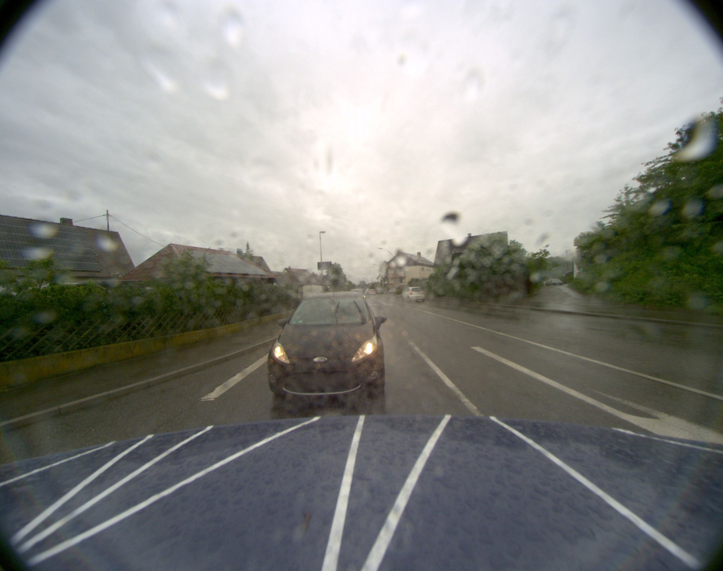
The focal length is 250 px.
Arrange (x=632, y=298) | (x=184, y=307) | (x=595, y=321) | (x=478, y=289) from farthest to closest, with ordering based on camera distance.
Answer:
(x=478, y=289) > (x=632, y=298) > (x=595, y=321) > (x=184, y=307)

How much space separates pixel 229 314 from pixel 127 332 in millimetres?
3012

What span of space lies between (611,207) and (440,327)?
18.1m

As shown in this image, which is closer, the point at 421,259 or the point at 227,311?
the point at 227,311

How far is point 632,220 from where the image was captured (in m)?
14.1

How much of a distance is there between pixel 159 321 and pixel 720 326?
1616cm

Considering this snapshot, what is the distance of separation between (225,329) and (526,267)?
69.6 ft

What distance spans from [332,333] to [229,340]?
6.18 m

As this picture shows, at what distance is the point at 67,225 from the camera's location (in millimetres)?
22669

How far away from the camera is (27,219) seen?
20590 millimetres

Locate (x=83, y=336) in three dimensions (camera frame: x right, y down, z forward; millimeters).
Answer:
(-5802, 1008, 5277)

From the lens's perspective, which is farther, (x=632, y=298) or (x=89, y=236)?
(x=89, y=236)

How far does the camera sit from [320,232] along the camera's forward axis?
2810 cm

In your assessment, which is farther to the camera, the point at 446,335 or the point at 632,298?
the point at 632,298

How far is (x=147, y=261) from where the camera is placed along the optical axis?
17.8m

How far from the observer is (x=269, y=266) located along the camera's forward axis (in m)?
54.5

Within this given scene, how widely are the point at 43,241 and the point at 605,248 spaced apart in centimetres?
4669

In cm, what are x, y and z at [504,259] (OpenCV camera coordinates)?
(1154, -239, 2076)

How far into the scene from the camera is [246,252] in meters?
44.4

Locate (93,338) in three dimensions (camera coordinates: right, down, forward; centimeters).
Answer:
(-595, 110, 560)

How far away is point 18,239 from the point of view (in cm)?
1917

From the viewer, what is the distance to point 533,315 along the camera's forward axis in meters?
12.4

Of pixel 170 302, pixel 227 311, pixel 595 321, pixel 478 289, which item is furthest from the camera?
pixel 478 289
